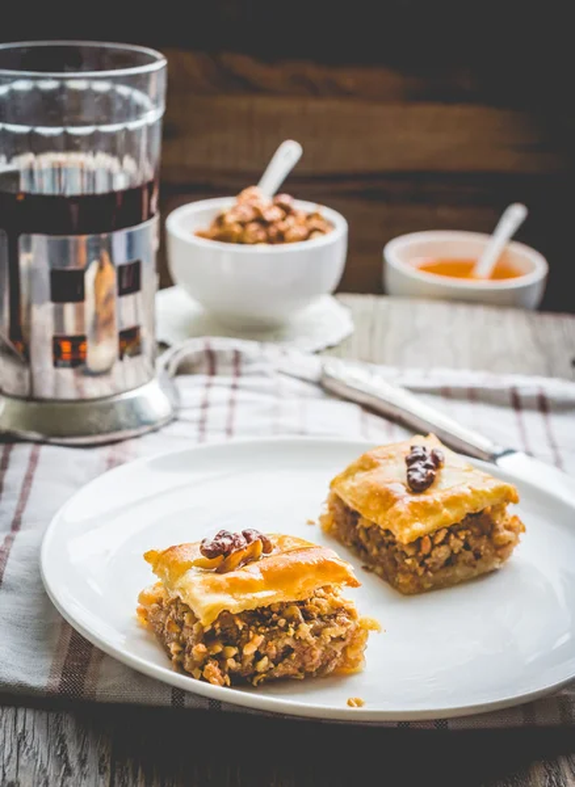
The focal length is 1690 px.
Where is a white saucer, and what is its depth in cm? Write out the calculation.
Location: (290, 335)
Endpoints: (156, 316), (351, 329)
Span in the image = √((351 - 156)² + (329 - 316)²) = 195 px
Physical span ≈ 11.9 cm
Depth = focal length · physical span / span in the image = 1690 · 11.9 / 195 = 103.1 cm
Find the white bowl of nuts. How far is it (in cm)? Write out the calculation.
Location: (256, 255)
Endpoints: (168, 255), (344, 256)
Span in the image = √((344 - 168)² + (256 - 255)²) = 176 px
Physical span ≈ 10.4 cm
Depth = focal length · physical span / span in the image = 1690 · 10.4 / 176 = 99.9 cm
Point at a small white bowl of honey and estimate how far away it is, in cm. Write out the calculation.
Location: (457, 266)
Endpoints: (383, 260), (546, 280)
Span in the image = √((546 - 383)² + (280 - 260)²) = 164 px
Physical span ≈ 10.9 cm
Depth = focal length · physical span / span in the image = 1690 · 10.9 / 164 = 112.3 cm
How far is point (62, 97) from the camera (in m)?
0.849
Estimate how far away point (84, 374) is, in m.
0.876
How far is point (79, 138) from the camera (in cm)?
84.1
